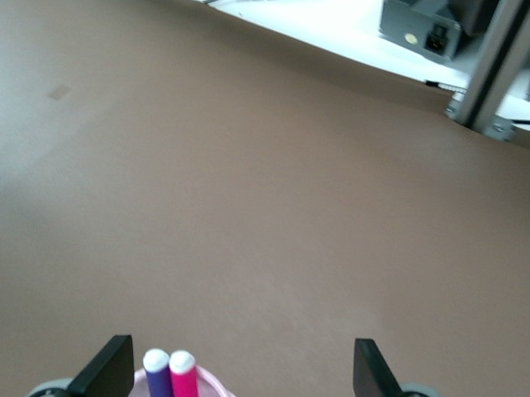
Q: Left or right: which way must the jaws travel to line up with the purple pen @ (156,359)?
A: Left, no doubt.
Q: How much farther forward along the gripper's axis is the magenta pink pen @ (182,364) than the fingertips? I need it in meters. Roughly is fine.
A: 0.05 m or so.
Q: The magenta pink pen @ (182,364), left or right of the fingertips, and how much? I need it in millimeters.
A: Something like 40 mm left.
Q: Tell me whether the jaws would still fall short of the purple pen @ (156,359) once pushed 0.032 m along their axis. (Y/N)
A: Y.
